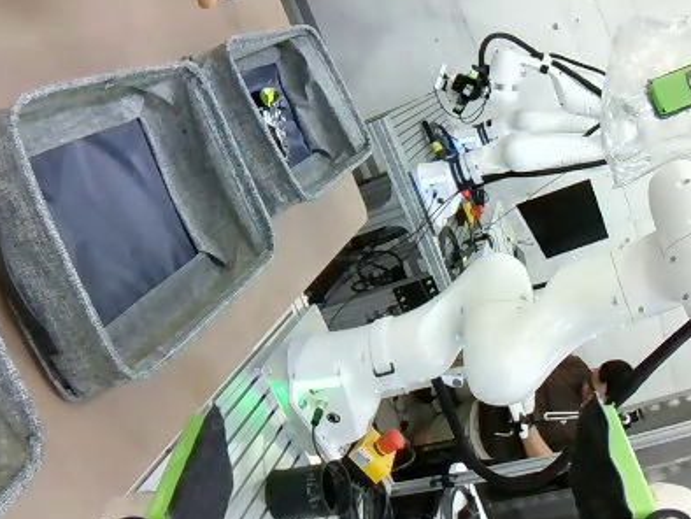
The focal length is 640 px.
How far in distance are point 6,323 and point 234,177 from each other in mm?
293

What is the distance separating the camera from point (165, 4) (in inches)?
28.76

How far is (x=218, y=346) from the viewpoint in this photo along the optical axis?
0.657m

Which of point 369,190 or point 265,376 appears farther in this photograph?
point 369,190

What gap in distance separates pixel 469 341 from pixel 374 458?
1.041 ft

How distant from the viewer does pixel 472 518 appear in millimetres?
1254

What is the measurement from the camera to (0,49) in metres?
0.476

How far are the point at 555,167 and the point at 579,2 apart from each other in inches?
60.17

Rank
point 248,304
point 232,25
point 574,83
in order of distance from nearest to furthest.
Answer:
point 248,304
point 232,25
point 574,83

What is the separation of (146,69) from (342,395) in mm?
613

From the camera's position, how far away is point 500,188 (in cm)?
268.0

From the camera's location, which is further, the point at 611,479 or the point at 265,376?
the point at 265,376

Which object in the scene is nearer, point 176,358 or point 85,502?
point 85,502

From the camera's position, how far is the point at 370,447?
1.065 meters

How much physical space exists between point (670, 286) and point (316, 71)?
59.8 centimetres

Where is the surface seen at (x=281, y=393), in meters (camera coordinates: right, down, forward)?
(-0.101, 0.210, 0.978)

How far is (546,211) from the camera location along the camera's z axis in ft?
8.930

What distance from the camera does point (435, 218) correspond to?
6.479 ft

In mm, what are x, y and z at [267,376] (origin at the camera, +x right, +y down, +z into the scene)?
(-122, 182, 975)

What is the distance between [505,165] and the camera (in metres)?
2.017

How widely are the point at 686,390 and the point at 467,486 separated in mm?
2968

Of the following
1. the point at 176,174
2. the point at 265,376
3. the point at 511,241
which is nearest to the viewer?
the point at 176,174

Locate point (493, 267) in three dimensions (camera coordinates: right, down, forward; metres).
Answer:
(0.224, 0.012, 0.944)
